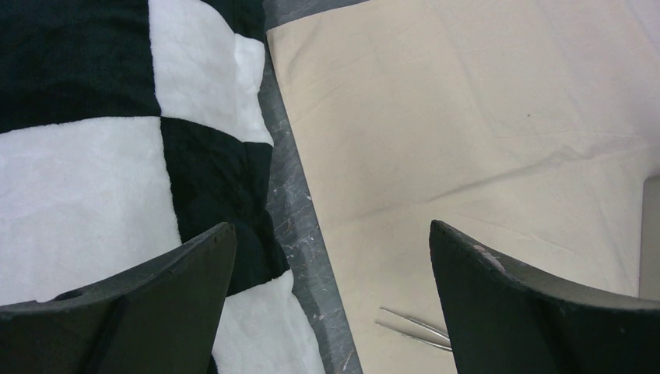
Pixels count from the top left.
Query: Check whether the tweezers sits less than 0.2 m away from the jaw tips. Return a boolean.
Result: False
